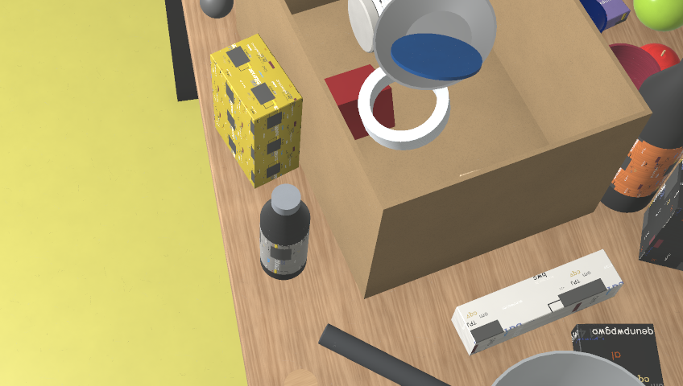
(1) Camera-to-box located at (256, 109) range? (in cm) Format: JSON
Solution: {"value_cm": 113.9}
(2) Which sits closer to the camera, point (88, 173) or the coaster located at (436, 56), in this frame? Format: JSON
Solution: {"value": "coaster located at (436, 56)"}
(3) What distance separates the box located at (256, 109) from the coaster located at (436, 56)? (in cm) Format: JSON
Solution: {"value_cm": 20.1}
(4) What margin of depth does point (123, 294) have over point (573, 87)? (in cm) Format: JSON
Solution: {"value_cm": 89.5}
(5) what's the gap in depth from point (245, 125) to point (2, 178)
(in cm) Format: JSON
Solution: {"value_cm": 104.0}
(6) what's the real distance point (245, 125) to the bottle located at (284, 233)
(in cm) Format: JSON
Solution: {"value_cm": 13.7}
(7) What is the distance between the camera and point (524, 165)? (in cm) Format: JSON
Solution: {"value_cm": 106.6}
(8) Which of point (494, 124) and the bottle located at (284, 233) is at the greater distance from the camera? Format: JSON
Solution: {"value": "point (494, 124)"}
